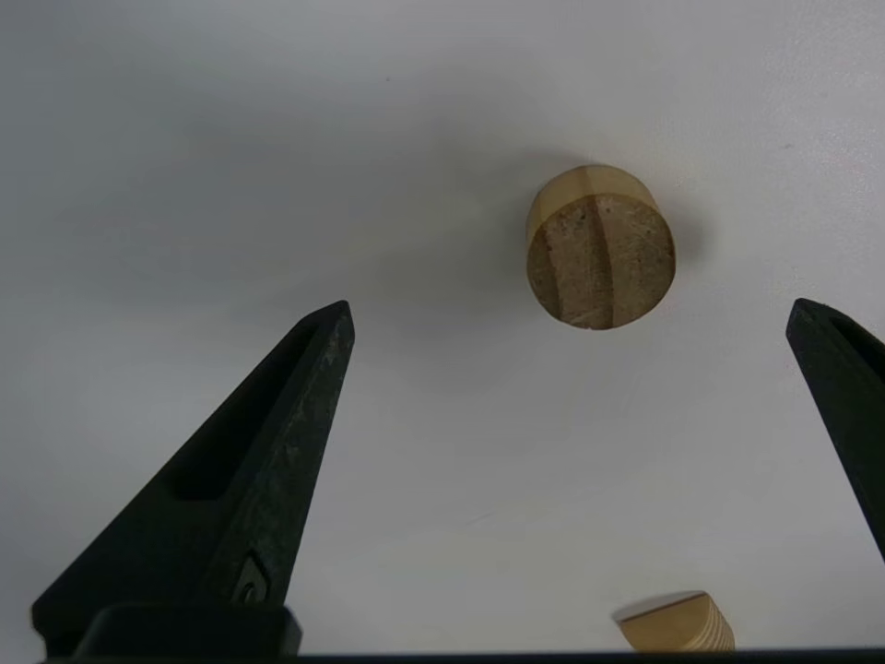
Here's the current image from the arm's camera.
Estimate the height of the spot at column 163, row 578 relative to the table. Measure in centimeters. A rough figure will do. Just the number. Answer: 10
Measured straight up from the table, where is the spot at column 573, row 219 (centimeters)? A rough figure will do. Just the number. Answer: 2
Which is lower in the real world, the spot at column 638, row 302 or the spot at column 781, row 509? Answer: spot at column 781, row 509
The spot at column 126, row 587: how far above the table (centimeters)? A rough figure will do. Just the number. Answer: 10
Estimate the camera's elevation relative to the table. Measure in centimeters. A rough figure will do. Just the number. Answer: 14
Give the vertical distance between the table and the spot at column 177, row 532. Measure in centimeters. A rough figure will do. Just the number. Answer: 9
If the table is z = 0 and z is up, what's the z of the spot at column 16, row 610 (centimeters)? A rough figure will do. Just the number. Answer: 0
